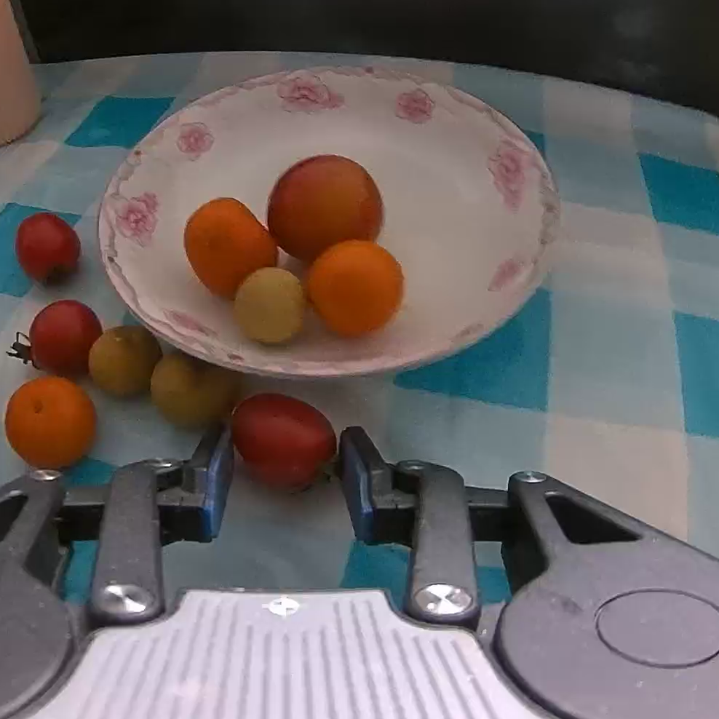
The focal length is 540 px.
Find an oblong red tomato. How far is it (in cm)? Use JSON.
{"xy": [283, 439], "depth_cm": 13.4}
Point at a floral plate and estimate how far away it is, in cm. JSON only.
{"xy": [511, 237], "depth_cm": 19.5}
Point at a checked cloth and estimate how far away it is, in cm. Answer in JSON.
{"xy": [717, 375], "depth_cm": 16.3}
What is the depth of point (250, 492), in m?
0.167
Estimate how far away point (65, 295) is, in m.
0.229
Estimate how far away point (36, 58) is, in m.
0.397
